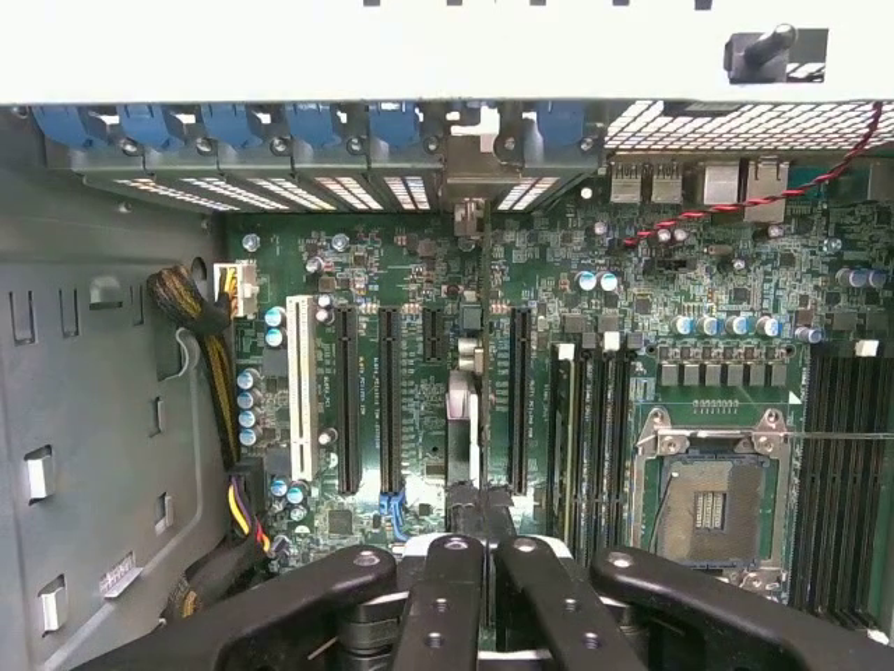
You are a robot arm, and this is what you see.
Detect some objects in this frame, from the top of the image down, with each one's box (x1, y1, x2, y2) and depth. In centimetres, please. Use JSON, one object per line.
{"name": "blue plastic clip", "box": [535, 101, 585, 148], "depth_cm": 13.3}
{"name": "blue plastic clip", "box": [369, 102, 419, 148], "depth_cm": 13.3}
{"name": "blue plastic clip", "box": [201, 103, 264, 150], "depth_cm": 13.3}
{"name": "blue plastic clip", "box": [117, 105, 186, 151], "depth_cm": 13.4}
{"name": "blue plastic clip", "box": [34, 106, 110, 150], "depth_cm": 13.4}
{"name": "cylindrical capacitor", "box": [835, 268, 869, 288], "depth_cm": 25.0}
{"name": "black RAM slot", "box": [335, 306, 362, 495], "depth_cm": 25.6}
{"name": "cylindrical capacitor", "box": [264, 306, 286, 329], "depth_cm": 25.1}
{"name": "black RAM slot", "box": [379, 308, 402, 495], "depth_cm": 25.4}
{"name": "black RAM slot", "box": [508, 309, 531, 495], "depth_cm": 25.1}
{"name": "cylindrical capacitor", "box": [725, 316, 749, 336], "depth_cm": 25.0}
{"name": "cylindrical capacitor", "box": [756, 316, 781, 338], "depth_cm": 25.0}
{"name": "cylindrical capacitor", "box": [670, 316, 694, 336], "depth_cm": 25.0}
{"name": "cylindrical capacitor", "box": [696, 316, 719, 337], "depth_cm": 25.0}
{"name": "cylindrical capacitor", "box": [795, 327, 824, 344], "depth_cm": 25.5}
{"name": "cylindrical capacitor", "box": [264, 329, 285, 348], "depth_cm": 25.2}
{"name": "cylindrical capacitor", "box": [236, 368, 261, 390], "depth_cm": 25.5}
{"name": "cylindrical capacitor", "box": [236, 389, 263, 410], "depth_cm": 25.6}
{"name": "cylindrical capacitor", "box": [237, 408, 261, 428], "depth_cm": 25.7}
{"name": "cylindrical capacitor", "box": [239, 428, 260, 447], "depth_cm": 25.8}

